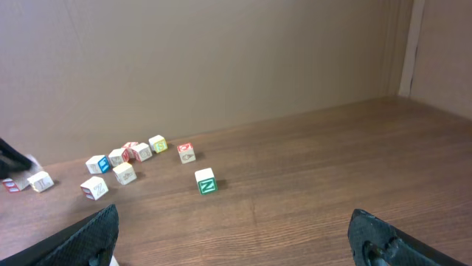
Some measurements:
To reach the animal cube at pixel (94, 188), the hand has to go left.
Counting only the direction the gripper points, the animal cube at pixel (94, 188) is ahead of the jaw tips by 279 millimetres.
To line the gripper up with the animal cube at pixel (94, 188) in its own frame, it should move 257 millimetres left and 201 millimetres down.
